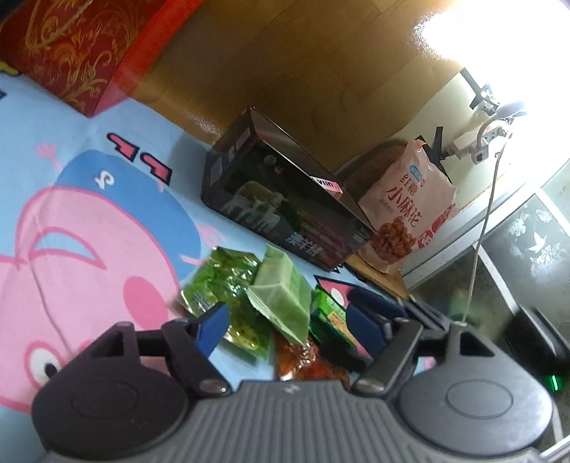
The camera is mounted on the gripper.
Question: Estimate the distance between the camera and the spot at pixel (186, 332). I need it in m. Round it.
Answer: 0.09 m.

Question: Where along the depth axis is the spot at pixel (421, 150), counting from the camera in m? Round it.
Answer: 0.42 m.

Question: Need depth of the spot at pixel (260, 340) from the camera. I need it in m. Round it.
Answer: 0.18 m.

Question: The spot at pixel (176, 340) is it farther from camera than the spot at pixel (255, 281)?
Answer: No.

Question: What's the z-distance of the spot at pixel (391, 137) from the camera in m? Round it.
Answer: 0.43 m.

Question: Give me the depth of the spot at pixel (278, 161). I need it in m. Round it.
Answer: 0.23 m.

